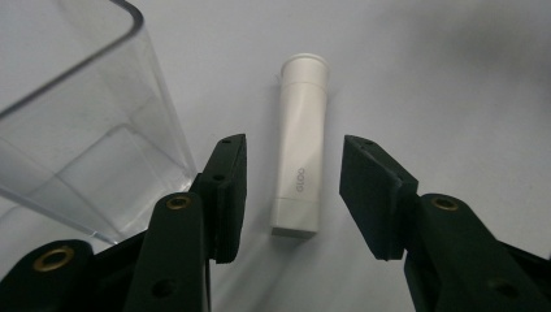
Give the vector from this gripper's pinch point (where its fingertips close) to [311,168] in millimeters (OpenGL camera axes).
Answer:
(5, -3, -6)

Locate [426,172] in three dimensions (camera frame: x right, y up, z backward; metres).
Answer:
(0.079, -0.008, -0.147)

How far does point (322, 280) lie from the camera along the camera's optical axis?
0.118 meters

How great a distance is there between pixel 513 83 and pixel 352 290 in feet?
0.574

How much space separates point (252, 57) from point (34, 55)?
5.03 inches

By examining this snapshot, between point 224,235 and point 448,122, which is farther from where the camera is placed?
point 448,122

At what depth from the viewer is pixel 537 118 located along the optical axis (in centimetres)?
17.1

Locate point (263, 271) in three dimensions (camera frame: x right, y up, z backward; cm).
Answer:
(-0.5, -4.8, -11.8)

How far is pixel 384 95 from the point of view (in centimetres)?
17.0

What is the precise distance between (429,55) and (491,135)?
0.067 metres

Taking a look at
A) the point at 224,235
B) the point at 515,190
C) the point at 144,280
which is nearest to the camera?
the point at 144,280

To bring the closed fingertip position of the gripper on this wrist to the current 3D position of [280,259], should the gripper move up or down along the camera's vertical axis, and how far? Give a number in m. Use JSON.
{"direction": "down", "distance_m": 0.042}

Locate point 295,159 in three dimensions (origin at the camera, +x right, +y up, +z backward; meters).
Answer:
(0.008, -0.001, -0.119)

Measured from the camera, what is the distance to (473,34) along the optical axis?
0.675 feet

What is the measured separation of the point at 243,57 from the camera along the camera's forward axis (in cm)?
17.6

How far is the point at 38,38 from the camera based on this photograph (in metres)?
0.171

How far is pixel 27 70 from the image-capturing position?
0.159 meters

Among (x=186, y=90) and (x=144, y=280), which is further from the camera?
(x=186, y=90)

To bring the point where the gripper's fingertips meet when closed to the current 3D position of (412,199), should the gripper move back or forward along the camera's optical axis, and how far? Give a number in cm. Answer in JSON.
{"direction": "back", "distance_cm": 4.8}

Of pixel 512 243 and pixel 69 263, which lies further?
pixel 512 243

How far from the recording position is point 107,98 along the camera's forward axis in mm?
62

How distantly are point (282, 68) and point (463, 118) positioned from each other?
4.40 inches

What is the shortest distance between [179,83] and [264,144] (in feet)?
0.206

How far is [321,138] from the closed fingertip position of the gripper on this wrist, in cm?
2.1

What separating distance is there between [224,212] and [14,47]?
0.605 feet

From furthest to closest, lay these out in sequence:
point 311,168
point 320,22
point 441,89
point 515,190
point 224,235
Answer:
point 320,22
point 441,89
point 515,190
point 311,168
point 224,235

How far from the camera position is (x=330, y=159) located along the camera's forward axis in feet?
0.480
